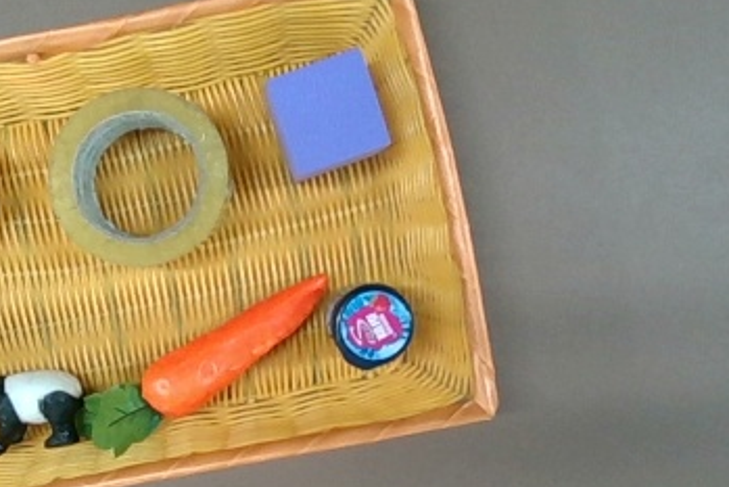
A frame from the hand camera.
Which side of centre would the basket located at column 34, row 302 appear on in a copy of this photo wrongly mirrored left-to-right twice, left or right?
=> Left.
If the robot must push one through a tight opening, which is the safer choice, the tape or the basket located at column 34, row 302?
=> The tape.
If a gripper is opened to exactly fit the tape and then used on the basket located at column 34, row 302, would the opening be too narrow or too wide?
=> Too narrow.
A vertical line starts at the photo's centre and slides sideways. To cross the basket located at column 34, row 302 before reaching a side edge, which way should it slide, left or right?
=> Left.
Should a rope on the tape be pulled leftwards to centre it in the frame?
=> No.
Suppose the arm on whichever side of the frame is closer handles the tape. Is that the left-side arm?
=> Yes.
